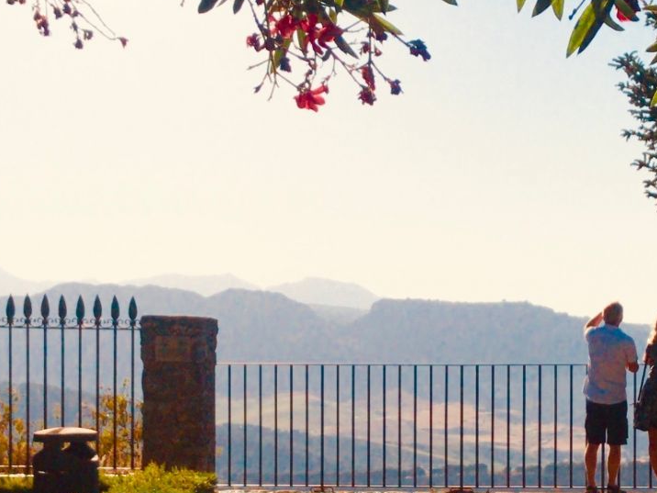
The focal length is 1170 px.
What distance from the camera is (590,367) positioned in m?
10.9

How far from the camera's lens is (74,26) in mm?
6987

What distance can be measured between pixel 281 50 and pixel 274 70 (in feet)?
0.37

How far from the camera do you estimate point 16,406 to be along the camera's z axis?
15.0 meters

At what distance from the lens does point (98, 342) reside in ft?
35.2

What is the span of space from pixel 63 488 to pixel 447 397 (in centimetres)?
519

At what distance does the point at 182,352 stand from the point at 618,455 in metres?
4.23

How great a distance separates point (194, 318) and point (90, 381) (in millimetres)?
63304

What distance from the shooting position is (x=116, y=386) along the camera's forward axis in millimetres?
10985

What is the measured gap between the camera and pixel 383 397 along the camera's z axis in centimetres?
1118

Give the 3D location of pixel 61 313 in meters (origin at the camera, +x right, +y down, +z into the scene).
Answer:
(-2.41, 0.61, 10.71)

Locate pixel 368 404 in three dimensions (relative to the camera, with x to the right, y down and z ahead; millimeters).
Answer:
(404, 1600, 11773)

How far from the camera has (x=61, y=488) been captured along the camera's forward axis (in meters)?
7.41

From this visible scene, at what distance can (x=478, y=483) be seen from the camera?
12078 mm

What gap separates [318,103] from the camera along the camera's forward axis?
5221 millimetres

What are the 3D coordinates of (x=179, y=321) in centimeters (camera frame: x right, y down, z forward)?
(-134, 68, 1061)
